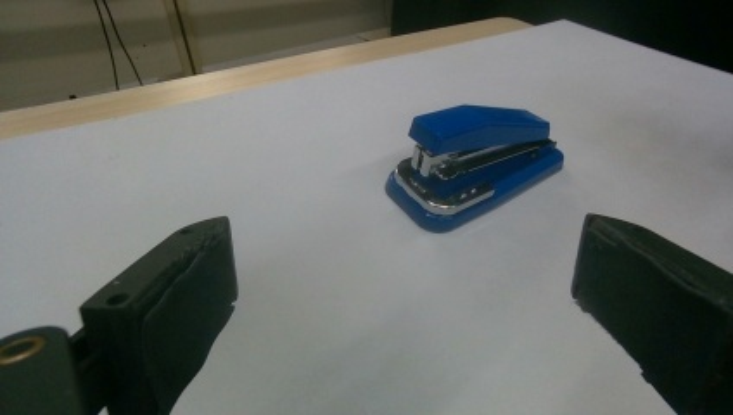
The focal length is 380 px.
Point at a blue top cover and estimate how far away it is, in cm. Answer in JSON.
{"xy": [467, 127], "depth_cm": 20.9}
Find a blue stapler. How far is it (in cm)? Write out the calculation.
Position in the image: (486, 153)
Endpoints: (392, 196), (536, 118)
Size in the image = sqrt((536 - 392)^2 + (196 - 118)^2) = 164 px
True size: about 11.1 cm
Depth = focal length * true size / size in the image = 380 * 11.1 / 164 = 25.7 cm
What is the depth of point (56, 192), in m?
0.233
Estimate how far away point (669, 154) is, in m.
0.302
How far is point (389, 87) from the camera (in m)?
0.362
